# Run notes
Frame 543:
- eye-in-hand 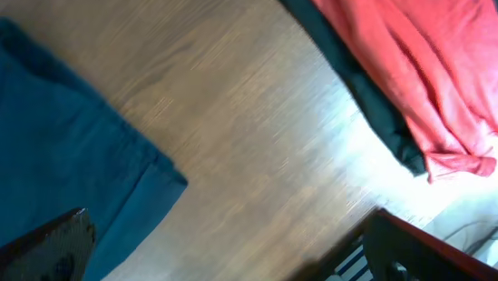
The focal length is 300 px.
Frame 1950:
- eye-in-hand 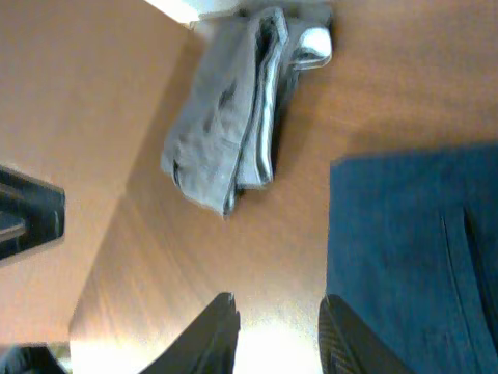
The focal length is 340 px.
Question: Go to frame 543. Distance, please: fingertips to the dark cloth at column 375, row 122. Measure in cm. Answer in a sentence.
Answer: Distance is 32.2 centimetres.

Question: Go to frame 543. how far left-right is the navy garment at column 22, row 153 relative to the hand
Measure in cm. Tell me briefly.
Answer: 25.0 centimetres to the left, approximately.

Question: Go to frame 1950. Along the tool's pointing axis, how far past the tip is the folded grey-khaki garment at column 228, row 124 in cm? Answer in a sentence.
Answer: It's 33.8 centimetres.

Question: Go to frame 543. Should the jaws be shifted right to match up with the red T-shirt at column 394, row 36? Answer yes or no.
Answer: yes

